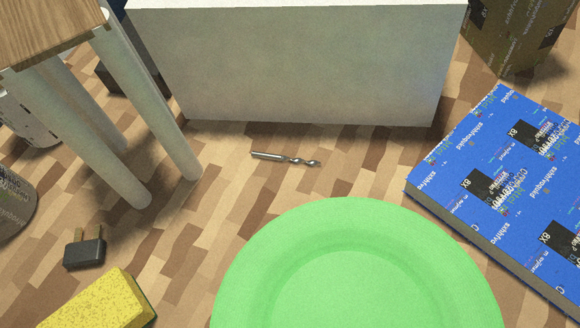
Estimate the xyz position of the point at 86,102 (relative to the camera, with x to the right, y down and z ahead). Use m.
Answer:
(-0.216, -0.065, 0.433)

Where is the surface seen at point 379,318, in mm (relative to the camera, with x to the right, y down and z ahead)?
(82, 141, 371)

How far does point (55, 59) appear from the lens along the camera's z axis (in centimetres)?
38.6

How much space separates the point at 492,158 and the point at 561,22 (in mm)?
176

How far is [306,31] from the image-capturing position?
37.2 centimetres

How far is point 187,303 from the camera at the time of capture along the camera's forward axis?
1.320 ft

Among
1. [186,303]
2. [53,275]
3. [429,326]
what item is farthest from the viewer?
[53,275]

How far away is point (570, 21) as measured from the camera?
528 mm

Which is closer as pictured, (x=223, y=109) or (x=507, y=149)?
(x=507, y=149)

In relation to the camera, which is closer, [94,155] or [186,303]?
[94,155]

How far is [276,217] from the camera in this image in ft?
1.384

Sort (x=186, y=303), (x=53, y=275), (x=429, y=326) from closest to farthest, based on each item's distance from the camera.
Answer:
(x=429, y=326) < (x=186, y=303) < (x=53, y=275)

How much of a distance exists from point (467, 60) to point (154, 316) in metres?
0.466

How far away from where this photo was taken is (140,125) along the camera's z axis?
1.724ft

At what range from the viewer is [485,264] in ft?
1.272

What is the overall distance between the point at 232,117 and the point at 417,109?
22.0cm

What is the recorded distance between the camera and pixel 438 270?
38.0cm

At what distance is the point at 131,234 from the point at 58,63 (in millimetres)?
189

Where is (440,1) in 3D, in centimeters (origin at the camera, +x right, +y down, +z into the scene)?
(12.2, -13.2, 33.2)

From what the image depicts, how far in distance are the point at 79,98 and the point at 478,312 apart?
43.6cm

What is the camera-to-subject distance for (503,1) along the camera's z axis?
441mm

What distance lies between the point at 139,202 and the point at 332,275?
0.733ft
